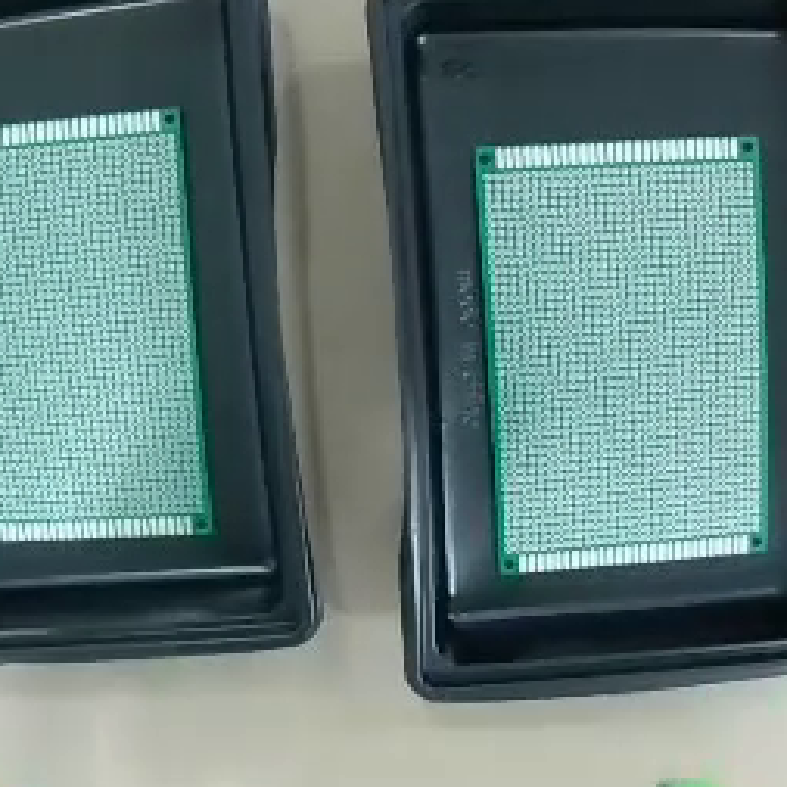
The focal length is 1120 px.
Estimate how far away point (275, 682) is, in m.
0.331
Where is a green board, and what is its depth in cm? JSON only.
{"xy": [626, 250], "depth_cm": 29.7}
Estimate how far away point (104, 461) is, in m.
0.314
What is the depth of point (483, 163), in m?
0.292
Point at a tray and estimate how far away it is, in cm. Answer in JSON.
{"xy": [651, 104], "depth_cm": 28.7}
